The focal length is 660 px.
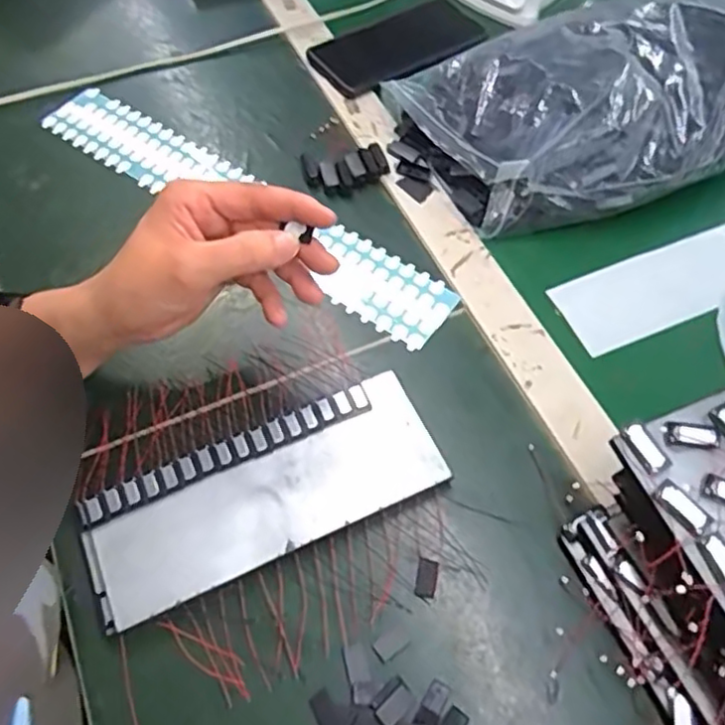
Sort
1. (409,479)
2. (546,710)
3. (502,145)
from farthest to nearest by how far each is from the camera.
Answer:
(502,145) → (409,479) → (546,710)

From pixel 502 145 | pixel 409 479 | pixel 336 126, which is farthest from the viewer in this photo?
pixel 336 126

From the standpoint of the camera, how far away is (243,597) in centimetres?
36.1

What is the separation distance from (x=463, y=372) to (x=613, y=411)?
0.098 meters

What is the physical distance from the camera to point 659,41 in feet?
1.632

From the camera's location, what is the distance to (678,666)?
0.331 m

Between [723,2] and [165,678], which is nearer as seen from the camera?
[165,678]

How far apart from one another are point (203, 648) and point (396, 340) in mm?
225

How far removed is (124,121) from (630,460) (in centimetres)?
48.2

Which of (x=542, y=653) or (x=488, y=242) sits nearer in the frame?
(x=542, y=653)

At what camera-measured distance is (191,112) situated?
0.572m

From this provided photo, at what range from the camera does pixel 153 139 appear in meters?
0.555

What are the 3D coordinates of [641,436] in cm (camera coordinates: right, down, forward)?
(13.6, 3.6, 32.3)

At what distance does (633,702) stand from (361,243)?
337 mm

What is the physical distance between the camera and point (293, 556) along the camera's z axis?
0.369 m

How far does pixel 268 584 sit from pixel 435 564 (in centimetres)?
9.4

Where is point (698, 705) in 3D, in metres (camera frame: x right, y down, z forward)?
(0.164, 0.167, 0.322)

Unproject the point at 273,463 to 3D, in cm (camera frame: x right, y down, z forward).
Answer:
(-5.3, 6.0, 39.4)

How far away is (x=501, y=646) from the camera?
35.6 cm

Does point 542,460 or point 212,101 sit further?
point 212,101

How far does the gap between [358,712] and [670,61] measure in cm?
49.0

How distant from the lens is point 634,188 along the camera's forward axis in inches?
18.99

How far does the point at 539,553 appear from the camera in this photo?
379mm
